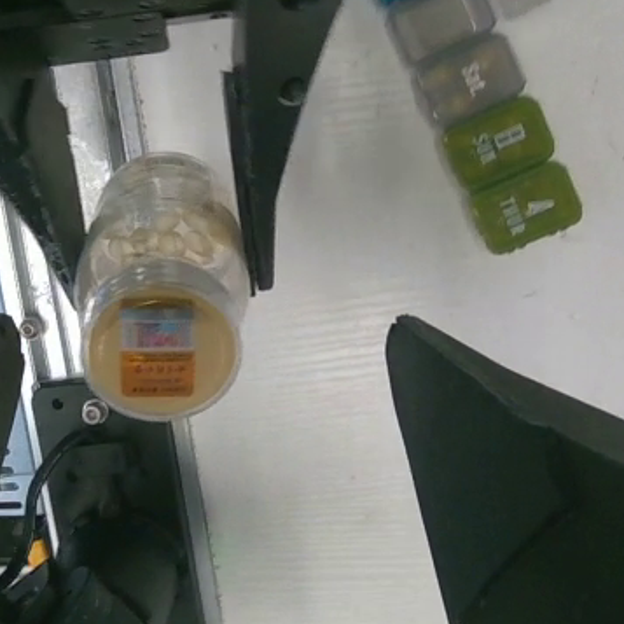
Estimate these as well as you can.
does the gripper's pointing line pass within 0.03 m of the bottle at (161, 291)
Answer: yes
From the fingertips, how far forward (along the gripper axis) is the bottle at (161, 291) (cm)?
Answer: 1.3 cm
